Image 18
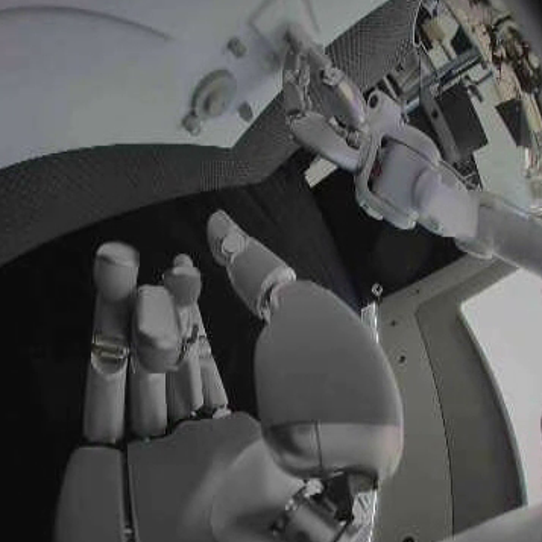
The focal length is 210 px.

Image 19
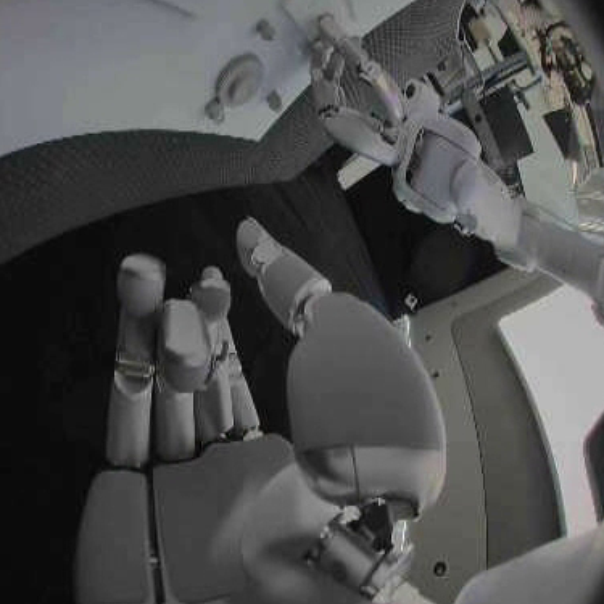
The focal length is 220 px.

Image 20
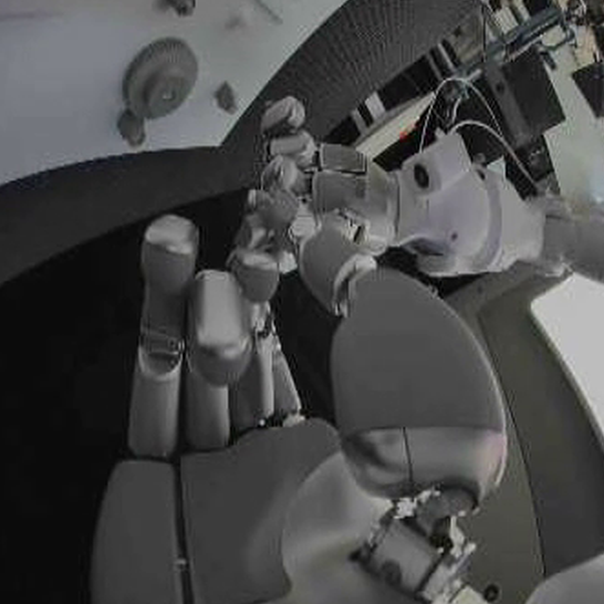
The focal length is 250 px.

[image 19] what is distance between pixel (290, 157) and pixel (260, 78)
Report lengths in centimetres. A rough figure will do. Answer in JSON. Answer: {"answer_cm": 39}
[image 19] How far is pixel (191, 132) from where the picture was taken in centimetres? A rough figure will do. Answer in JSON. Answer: {"answer_cm": 22}
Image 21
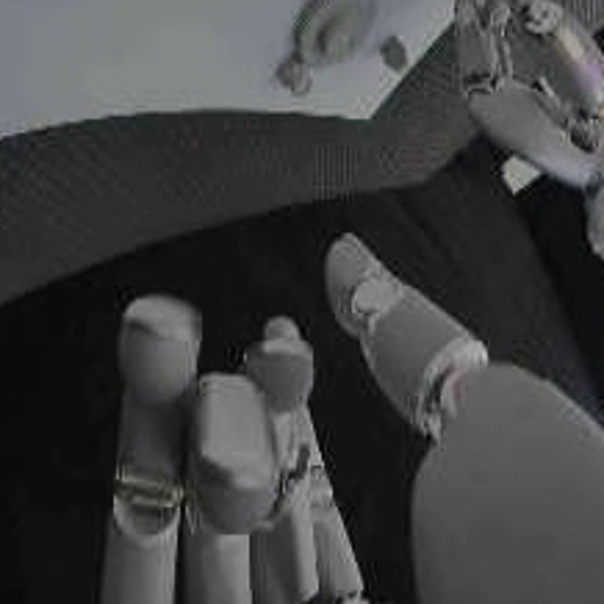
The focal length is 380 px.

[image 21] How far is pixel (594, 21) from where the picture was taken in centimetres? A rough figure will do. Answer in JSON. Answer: {"answer_cm": 44}
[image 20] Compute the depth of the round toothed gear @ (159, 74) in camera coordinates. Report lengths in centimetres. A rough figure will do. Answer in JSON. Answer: {"answer_cm": 12}
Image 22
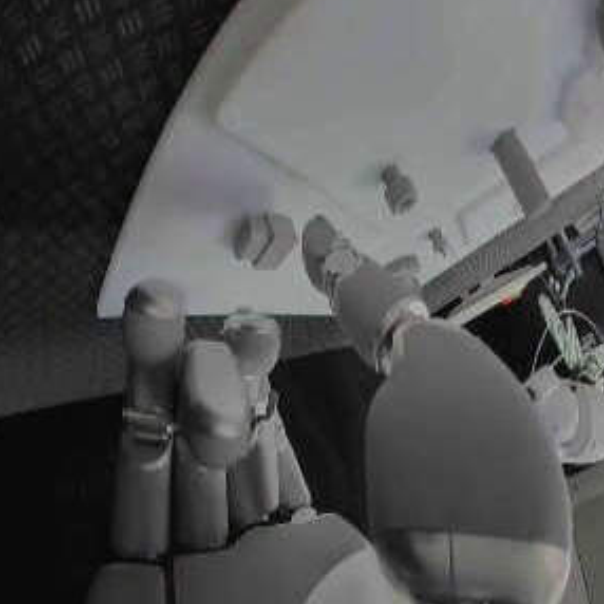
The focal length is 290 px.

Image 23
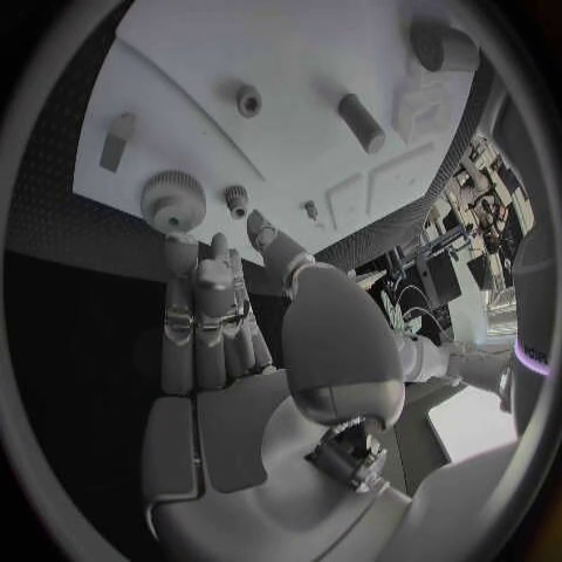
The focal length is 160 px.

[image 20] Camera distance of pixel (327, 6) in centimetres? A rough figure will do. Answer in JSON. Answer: {"answer_cm": 18}
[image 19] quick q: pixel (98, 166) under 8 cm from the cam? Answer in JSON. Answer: {"answer": false}
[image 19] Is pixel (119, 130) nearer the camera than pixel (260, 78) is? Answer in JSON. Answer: {"answer": true}
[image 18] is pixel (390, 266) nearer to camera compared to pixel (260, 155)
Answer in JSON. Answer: {"answer": false}
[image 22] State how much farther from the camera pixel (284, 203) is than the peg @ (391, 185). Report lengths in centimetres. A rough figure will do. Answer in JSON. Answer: {"answer_cm": 2}
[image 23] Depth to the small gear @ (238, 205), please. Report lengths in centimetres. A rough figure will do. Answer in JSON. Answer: {"answer_cm": 13}
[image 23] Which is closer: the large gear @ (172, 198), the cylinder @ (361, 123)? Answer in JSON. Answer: {"answer": "cylinder"}
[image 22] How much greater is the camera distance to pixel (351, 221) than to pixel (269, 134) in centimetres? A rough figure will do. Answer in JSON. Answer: {"answer_cm": 9}
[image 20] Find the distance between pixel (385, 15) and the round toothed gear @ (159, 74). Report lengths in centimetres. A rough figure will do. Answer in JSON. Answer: {"answer_cm": 31}
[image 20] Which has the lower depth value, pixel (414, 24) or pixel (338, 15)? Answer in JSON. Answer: {"answer": "pixel (338, 15)"}
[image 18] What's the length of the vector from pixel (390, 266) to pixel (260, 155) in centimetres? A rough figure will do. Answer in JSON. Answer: {"answer_cm": 364}
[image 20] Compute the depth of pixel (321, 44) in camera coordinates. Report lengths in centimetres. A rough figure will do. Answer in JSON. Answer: {"answer_cm": 24}
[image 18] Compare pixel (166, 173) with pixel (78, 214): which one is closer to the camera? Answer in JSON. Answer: {"answer": "pixel (78, 214)"}
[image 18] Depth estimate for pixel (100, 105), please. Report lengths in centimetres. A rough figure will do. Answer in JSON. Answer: {"answer_cm": 12}
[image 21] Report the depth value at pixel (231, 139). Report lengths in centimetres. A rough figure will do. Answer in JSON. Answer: {"answer_cm": 30}
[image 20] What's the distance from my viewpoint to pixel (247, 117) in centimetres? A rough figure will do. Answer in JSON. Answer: {"answer_cm": 30}
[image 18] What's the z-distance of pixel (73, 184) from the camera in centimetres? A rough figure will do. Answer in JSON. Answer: {"answer_cm": 15}
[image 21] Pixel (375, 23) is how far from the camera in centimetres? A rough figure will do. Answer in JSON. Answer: {"answer_cm": 27}
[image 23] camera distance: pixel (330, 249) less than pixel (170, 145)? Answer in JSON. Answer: {"answer": false}
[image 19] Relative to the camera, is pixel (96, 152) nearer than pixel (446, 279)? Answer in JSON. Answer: {"answer": true}
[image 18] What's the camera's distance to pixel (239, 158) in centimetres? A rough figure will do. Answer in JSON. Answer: {"answer_cm": 48}
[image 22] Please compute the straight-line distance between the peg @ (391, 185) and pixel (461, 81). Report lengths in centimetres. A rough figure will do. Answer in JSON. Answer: {"answer_cm": 4}
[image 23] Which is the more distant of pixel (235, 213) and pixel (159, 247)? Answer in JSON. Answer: {"answer": "pixel (159, 247)"}
